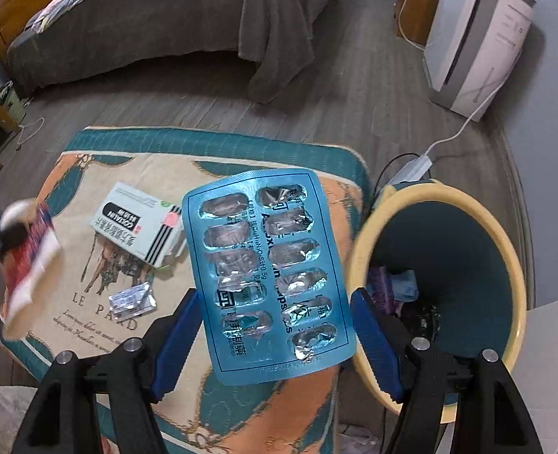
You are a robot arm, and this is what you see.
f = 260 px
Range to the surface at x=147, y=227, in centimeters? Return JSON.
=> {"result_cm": 25.8}
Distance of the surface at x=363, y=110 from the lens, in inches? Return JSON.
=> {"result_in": 27.5}
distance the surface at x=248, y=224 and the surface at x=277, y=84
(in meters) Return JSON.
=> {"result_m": 0.726}
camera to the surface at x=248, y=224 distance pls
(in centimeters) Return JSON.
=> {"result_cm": 11.2}
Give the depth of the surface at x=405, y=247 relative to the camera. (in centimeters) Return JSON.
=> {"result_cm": 33.9}
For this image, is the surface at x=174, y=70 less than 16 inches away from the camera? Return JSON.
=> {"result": false}
